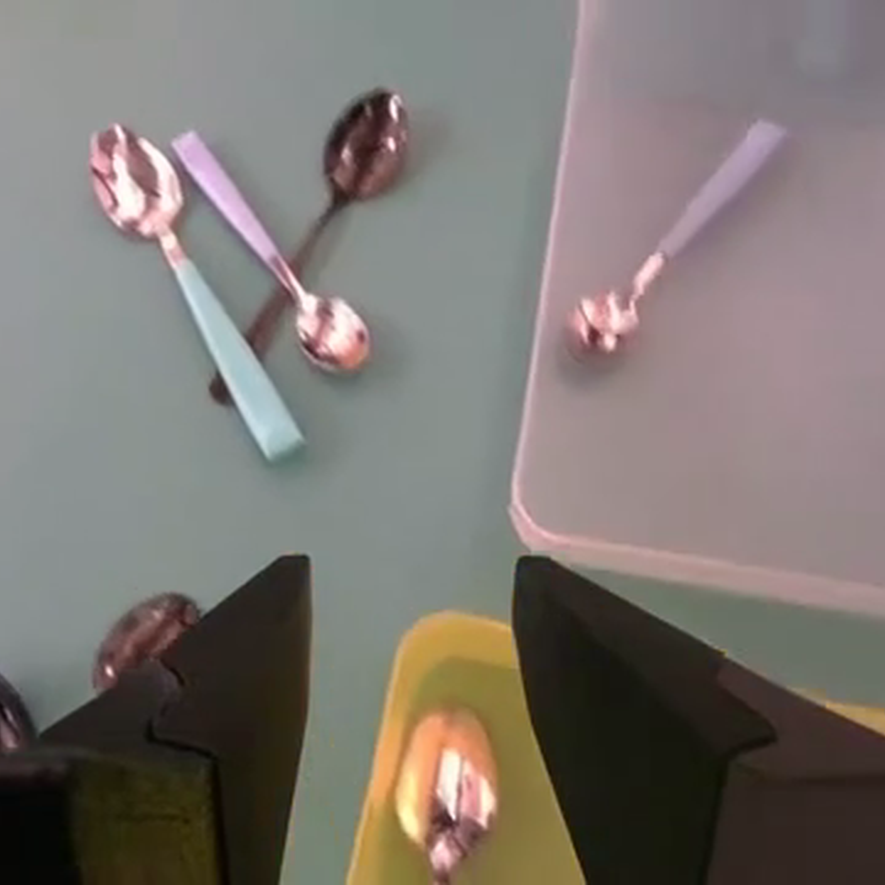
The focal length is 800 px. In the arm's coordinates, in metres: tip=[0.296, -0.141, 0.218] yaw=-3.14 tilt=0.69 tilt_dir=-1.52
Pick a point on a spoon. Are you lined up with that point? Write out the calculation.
Spoon: pixel (446, 782)
Spot straight below the gripper: (391, 679)
Gap right in the image ≈ 0.020 m
Gap up in the image ≈ -0.036 m
Image right, in the arm's axes = (cos(yaw), sin(yaw)) = (cos(-3.14), sin(-3.14)) = (-1.000, -0.002)
Image up, in the arm's axes = (-sin(yaw), cos(yaw)) = (0.002, -1.000)
Move = gap right × image right + gap up × image up = 0.020 × (-1.000, -0.002) + (-0.036) × (0.002, -1.000) = (-0.020, 0.036) m
New position = tip + move = (0.296, -0.141) + (-0.020, 0.036) = (0.276, -0.105) m
Length of the move = √((-0.020)² + 0.036²) = 0.041 m
Lined up (within 0.02 m)? 0.041 ≥ 0.02, so no
